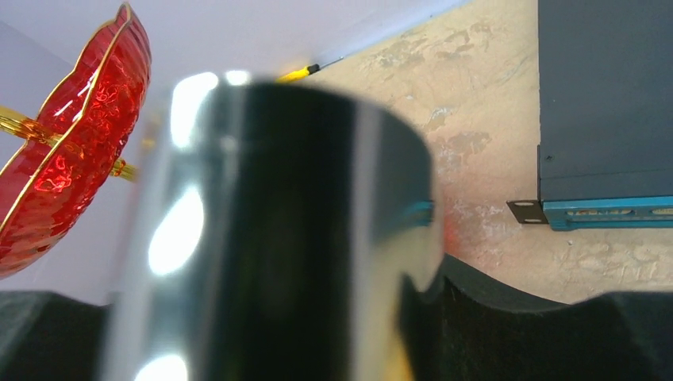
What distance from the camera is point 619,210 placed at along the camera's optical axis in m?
0.194

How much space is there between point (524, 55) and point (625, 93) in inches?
4.80

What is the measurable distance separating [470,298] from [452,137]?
0.266 m

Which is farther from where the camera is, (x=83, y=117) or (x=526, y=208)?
(x=526, y=208)

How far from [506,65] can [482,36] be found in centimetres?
5.2

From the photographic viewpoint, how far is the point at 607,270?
212 millimetres

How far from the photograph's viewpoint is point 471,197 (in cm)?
28.5

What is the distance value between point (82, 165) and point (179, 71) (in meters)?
0.547

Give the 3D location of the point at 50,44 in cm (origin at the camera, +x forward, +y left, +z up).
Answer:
(58.5, 50.2, 26.0)

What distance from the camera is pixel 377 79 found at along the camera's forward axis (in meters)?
0.419

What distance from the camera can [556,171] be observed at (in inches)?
8.36

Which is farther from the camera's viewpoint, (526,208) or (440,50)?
(440,50)

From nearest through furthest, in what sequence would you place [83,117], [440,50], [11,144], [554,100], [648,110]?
[83,117] < [648,110] < [554,100] < [440,50] < [11,144]

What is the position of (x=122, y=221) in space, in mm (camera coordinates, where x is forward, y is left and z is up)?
(640, 413, -46)

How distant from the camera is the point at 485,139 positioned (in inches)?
11.77

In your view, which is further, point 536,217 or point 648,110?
point 536,217

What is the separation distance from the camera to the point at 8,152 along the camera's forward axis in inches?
21.04

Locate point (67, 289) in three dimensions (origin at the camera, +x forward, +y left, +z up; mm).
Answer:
(565, 457, -154)

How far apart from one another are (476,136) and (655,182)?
14.1 cm

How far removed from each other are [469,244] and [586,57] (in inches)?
5.98

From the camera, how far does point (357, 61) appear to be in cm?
45.9

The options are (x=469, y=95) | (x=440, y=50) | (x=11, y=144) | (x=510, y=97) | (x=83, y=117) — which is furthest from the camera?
(x=11, y=144)

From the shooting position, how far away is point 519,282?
23.9 centimetres
